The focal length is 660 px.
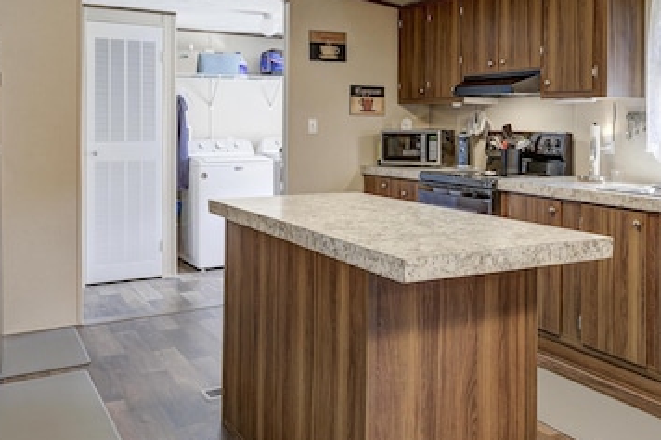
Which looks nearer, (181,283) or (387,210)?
(387,210)

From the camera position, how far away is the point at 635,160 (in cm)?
379

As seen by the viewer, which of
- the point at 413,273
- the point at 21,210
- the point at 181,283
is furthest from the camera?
the point at 181,283

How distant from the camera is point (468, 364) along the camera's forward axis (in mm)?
1947

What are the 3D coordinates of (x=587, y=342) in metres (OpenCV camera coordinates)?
(1.34, 0.63, 3.41)

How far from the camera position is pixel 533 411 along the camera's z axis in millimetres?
2088

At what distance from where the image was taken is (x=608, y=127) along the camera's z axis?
3.94 meters

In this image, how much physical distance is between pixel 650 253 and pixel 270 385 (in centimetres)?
182

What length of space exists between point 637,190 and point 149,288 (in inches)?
145

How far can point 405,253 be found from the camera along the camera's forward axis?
1.61 meters

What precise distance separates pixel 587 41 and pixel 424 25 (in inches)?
70.4

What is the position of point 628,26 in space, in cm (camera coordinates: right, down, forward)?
(172, -111, 359)

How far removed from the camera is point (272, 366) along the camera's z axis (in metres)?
2.47

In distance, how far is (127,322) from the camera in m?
4.54

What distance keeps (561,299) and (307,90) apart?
259 cm

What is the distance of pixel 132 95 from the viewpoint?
536 cm

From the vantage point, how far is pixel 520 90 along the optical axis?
13.5 ft

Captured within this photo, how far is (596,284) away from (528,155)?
131 centimetres

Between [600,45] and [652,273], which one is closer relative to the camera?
[652,273]

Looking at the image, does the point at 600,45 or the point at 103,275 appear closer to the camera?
the point at 600,45

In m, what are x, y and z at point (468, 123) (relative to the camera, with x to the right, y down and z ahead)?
(1.11, -0.77, 5.17)

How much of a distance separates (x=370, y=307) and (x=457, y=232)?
36 cm

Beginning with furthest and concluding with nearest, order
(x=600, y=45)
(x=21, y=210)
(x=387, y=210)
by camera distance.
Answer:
1. (x=21, y=210)
2. (x=600, y=45)
3. (x=387, y=210)
